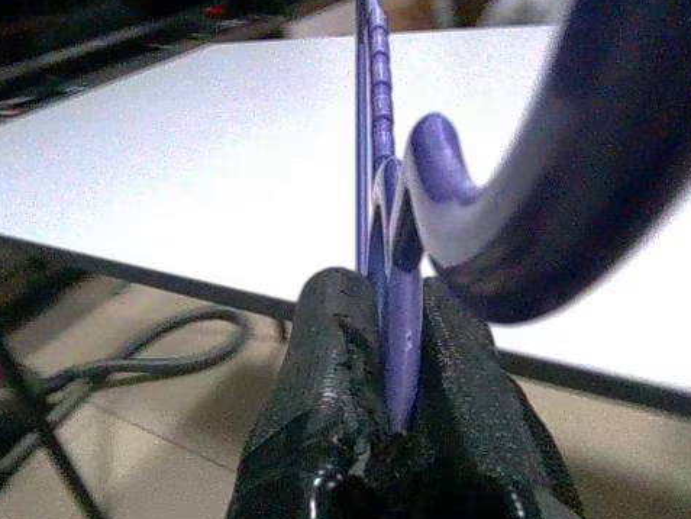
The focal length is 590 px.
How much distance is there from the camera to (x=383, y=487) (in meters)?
0.060

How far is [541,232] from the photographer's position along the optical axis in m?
0.057

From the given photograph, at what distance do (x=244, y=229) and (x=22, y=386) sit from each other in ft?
2.125

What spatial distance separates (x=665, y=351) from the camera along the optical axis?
0.783 feet

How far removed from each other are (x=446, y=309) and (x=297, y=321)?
0.020m

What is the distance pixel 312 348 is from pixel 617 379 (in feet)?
0.661

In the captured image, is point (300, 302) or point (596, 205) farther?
point (300, 302)

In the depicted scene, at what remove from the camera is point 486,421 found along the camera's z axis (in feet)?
0.206

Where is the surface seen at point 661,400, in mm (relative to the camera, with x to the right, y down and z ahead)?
(122, 55, 229)

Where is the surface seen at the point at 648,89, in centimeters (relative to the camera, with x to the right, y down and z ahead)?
(2.6, -1.5, 5.1)

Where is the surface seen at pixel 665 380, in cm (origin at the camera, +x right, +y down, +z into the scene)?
(12.3, 4.7, 22.7)

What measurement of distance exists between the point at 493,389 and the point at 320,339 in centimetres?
2.1

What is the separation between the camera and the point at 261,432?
0.065m

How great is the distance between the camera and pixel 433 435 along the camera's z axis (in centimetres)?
6.4

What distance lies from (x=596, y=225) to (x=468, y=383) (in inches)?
0.91

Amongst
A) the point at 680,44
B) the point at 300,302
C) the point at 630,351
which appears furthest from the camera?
the point at 630,351

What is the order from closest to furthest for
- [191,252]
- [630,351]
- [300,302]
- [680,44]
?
[680,44]
[300,302]
[630,351]
[191,252]

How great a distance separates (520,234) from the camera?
0.189 ft

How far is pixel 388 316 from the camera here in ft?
0.252

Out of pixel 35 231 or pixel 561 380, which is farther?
pixel 35 231

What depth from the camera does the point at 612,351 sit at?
24.4cm

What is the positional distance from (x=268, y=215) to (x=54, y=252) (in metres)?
0.168

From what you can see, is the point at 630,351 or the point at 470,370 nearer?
the point at 470,370
